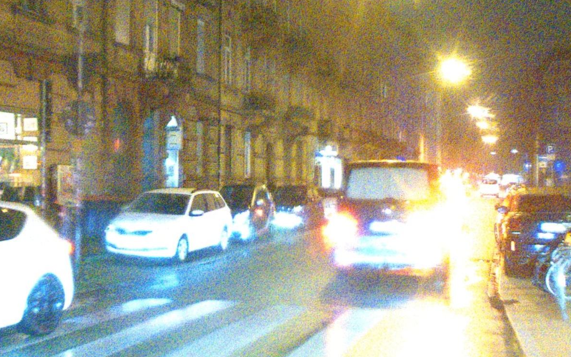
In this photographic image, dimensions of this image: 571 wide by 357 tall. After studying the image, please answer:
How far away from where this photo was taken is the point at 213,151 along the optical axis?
1199 inches

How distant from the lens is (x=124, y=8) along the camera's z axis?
77.3 feet

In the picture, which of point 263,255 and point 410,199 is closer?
point 410,199

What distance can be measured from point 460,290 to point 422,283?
0.70 metres

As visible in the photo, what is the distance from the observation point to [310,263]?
1472cm

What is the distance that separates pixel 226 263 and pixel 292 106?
27831mm

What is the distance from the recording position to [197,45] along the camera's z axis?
95.6ft

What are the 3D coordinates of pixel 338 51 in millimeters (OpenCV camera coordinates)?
(3608, -8211, 53151)

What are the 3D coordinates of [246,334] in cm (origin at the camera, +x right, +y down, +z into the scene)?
(-39, 149, 775)

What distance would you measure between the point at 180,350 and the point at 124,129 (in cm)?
1782

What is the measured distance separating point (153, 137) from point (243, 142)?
8354 millimetres

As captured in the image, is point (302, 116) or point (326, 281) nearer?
point (326, 281)

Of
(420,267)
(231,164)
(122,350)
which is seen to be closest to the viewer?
(122,350)

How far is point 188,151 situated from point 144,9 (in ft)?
18.0

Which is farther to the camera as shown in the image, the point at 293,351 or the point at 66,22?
the point at 66,22

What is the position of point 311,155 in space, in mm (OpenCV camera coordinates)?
(1480, -1274, 45594)

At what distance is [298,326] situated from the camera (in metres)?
8.36

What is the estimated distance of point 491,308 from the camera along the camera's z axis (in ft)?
32.4

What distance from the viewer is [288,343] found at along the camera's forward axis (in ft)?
24.6

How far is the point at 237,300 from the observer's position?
33.2ft

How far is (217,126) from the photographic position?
31.0m

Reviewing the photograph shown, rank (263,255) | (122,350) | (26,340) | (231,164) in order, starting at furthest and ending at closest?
(231,164) > (263,255) > (26,340) > (122,350)

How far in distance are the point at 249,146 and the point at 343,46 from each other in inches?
844
